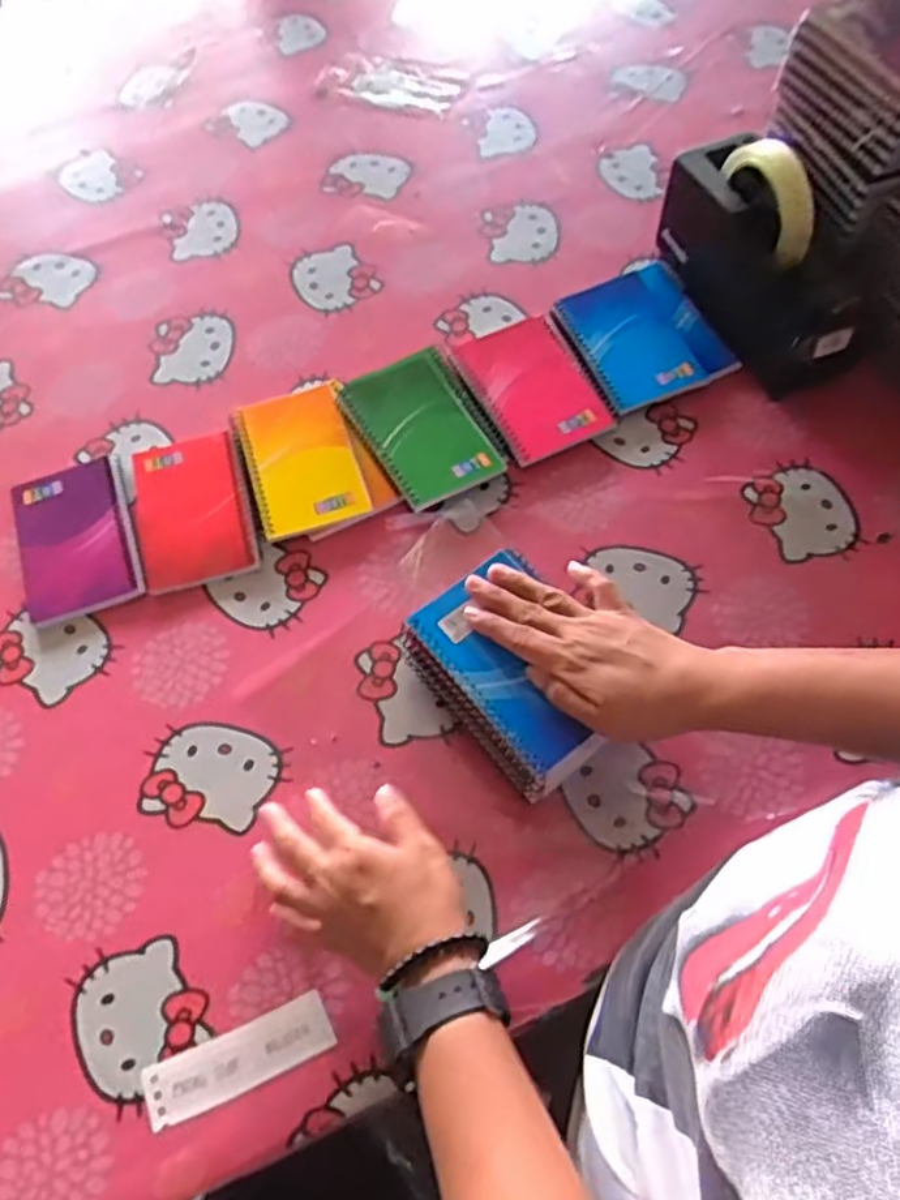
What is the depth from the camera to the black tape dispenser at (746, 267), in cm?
67.4
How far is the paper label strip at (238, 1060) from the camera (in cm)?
47.5
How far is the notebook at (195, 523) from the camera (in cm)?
64.2
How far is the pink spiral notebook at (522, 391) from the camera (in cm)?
68.6
